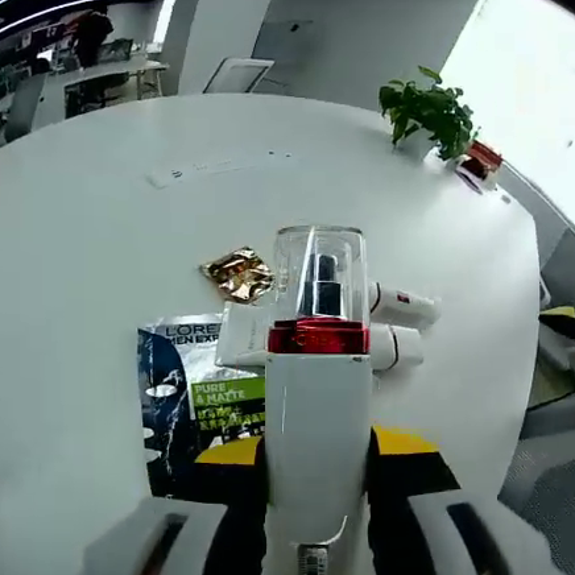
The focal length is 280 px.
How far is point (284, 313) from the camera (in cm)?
9.5
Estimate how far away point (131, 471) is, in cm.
14.0
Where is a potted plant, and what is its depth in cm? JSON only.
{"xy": [426, 112], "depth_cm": 68.5}
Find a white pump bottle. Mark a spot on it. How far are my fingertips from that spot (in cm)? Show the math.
Where the fingertips would meet: at (308, 411), depth ≈ 12.4 cm
White pump bottle: at (318, 338), depth ≈ 9.0 cm
Ahead = object depth - fingertip depth = 9.0 - 12.4 = -3.4 cm
Right of the fingertips ≈ 0.4 cm
Down from the fingertips ≈ -3.9 cm
Distance = √(ahead² + right² + down²) = √((-3.4)² + 0.4² + (-3.9)²) = 5.2 cm
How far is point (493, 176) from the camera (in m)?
1.16
